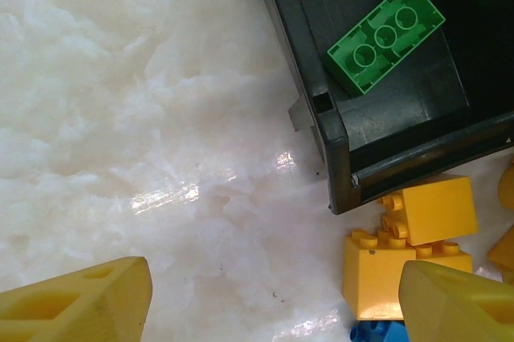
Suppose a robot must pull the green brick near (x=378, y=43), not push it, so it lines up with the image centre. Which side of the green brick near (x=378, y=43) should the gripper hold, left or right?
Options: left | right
left
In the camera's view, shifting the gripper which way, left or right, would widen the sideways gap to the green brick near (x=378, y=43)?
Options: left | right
left
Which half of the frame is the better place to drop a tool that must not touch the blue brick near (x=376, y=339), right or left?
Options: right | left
left
